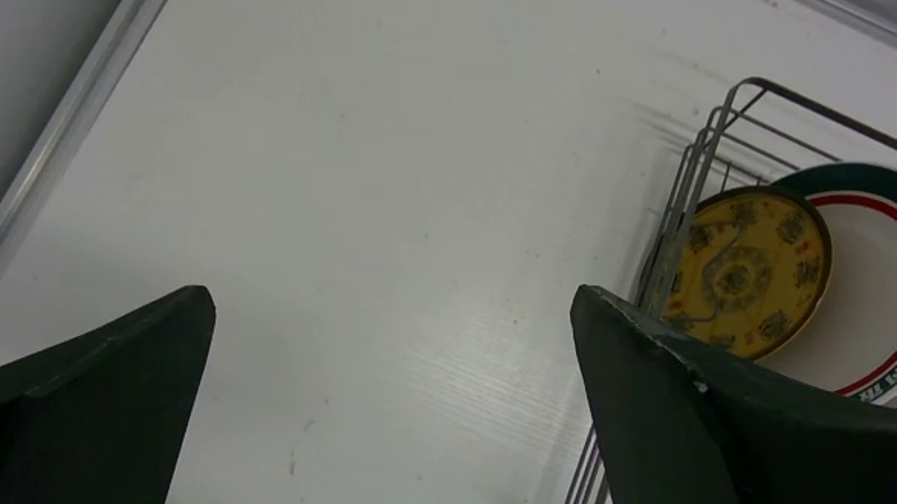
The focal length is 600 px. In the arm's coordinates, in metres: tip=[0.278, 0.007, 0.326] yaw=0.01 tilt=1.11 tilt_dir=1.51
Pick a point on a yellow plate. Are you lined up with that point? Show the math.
Yellow plate: pixel (755, 263)
Going straight down, the gripper lands at: (351, 346)
Offset right in the image ≈ 0.287 m
Offset up in the image ≈ 0.055 m
Image right, in the arm's axes = (cos(yaw), sin(yaw)) = (cos(0.01), sin(0.01)) = (1.000, 0.010)
Image up, in the arm's axes = (-sin(yaw), cos(yaw)) = (-0.010, 1.000)
Move = offset right × image right + offset up × image up = 0.287 × (1.000, 0.010) + 0.055 × (-0.010, 1.000) = (0.286, 0.058) m
Goal = tip + move = (0.278, 0.007) + (0.286, 0.058) = (0.564, 0.065) m
Length of the move = √(0.286² + 0.058²) = 0.292 m
Lined up (within 0.02 m)? 0.292 ≥ 0.02, so no
